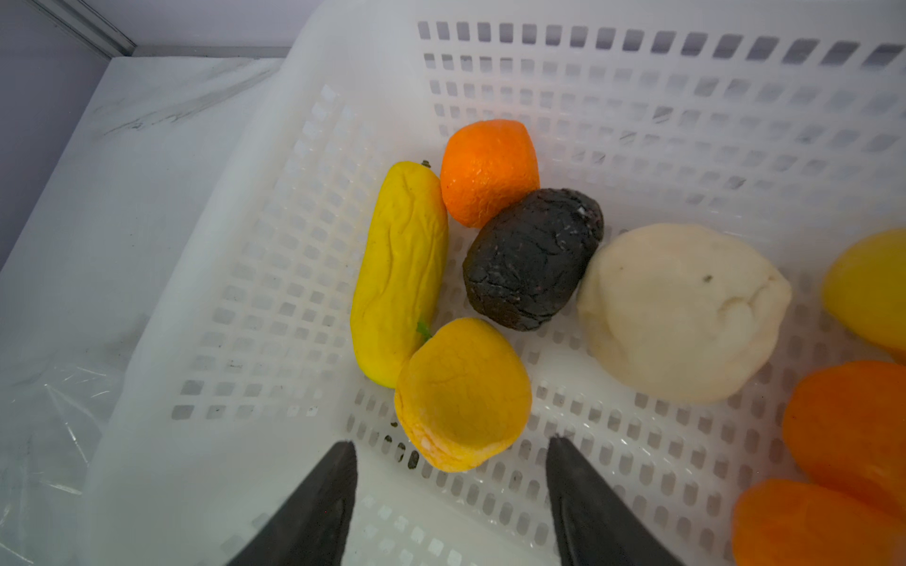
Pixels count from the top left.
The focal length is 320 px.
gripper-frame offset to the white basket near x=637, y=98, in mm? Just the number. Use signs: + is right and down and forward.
87, -89, 98
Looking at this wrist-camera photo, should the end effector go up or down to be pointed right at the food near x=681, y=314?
up
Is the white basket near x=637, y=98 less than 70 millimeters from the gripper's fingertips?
nope
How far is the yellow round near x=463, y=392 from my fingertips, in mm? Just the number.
39
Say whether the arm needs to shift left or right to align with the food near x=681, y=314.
right
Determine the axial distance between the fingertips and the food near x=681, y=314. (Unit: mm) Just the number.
32
